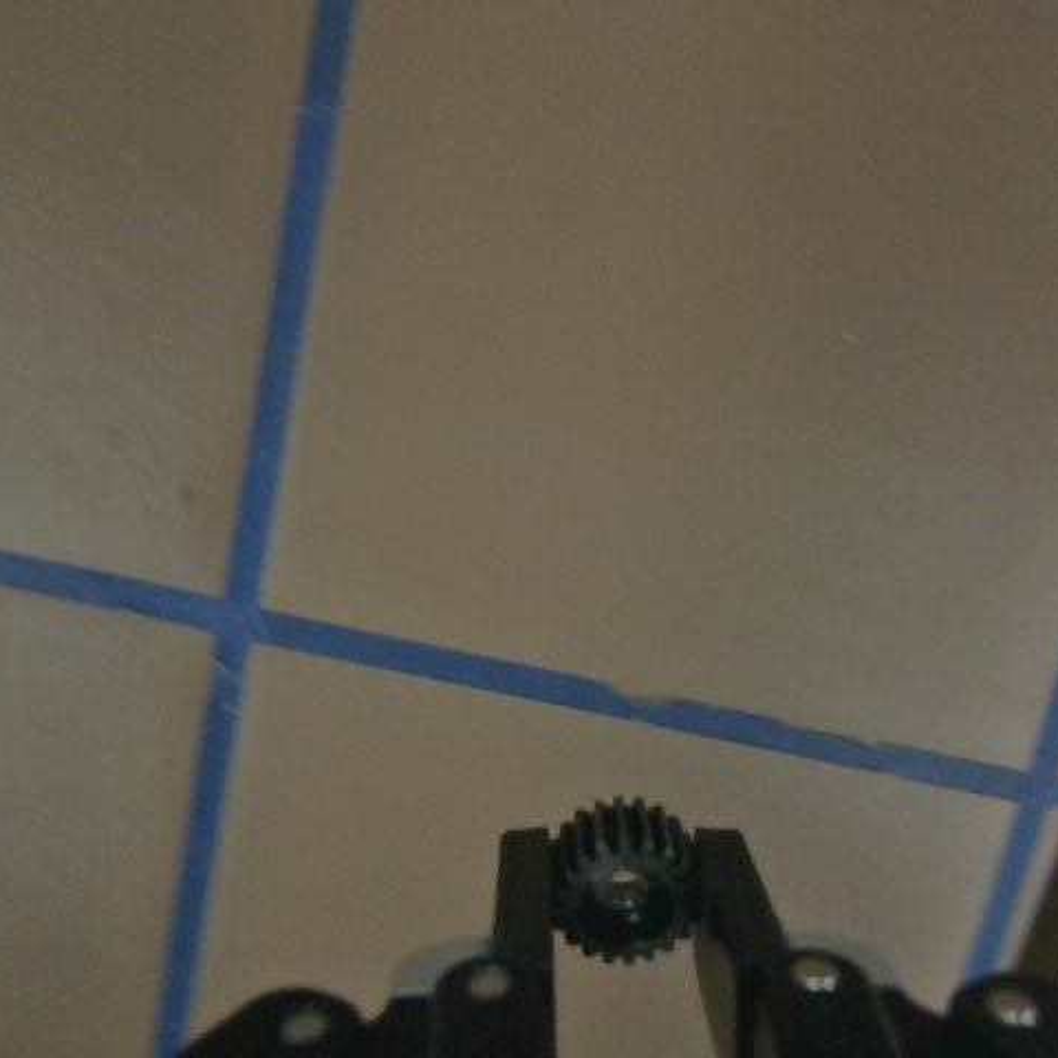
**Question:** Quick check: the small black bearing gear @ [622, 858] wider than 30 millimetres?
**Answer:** no

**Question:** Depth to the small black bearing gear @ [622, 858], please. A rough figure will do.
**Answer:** Depth: 143 millimetres.

